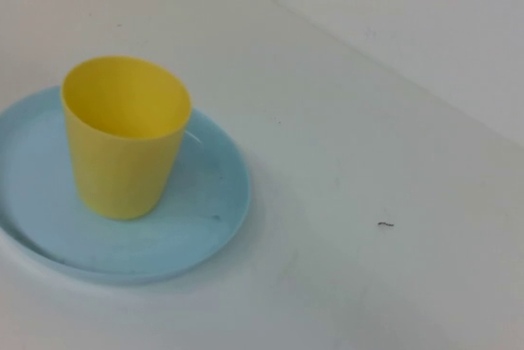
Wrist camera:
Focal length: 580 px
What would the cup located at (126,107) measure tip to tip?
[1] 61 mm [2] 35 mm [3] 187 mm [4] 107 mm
[4]
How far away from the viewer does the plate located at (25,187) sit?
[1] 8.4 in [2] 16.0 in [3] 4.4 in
[2]
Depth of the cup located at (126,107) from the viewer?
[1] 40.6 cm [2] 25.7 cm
[1]
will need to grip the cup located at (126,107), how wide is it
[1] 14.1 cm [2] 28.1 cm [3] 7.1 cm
[3]
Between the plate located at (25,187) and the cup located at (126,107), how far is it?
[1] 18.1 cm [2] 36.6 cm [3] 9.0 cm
[3]
